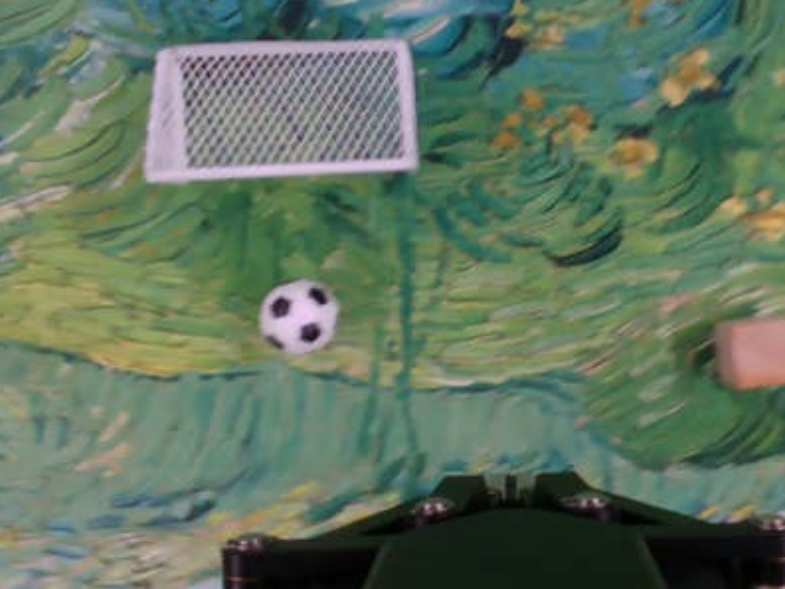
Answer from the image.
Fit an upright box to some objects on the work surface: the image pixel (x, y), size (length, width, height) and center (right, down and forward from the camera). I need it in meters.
- white toy soccer goal: [252, 109], [0.116, 0.069, 0.054], [-0.047, -0.086, 0.422] m

